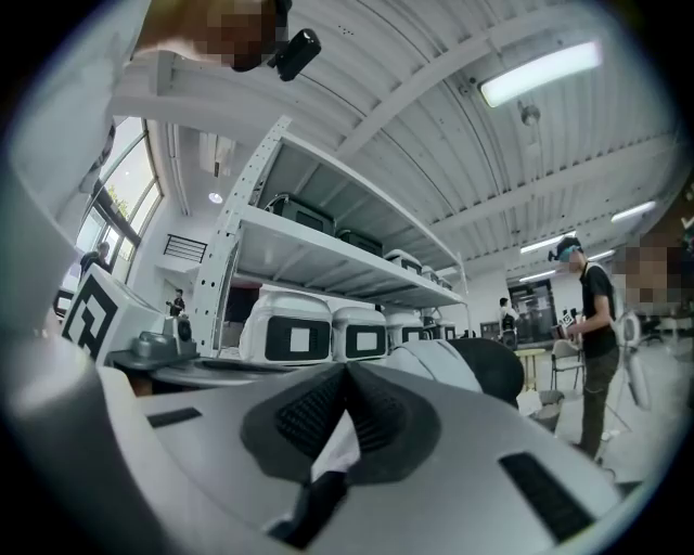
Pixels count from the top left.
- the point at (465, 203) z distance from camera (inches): 77.9
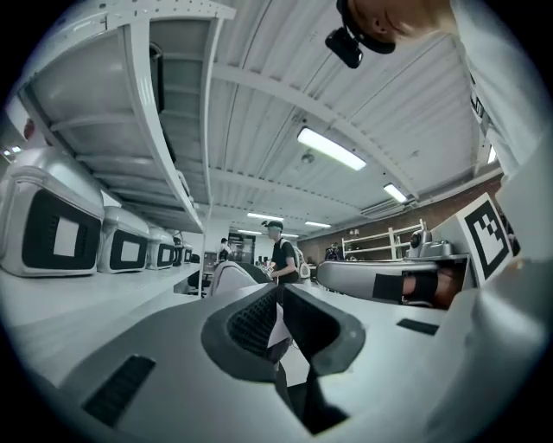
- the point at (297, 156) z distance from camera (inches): 85.3
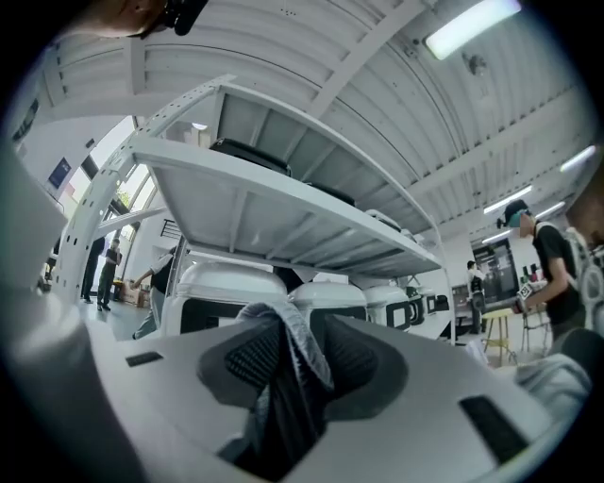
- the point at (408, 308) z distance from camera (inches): 24.2
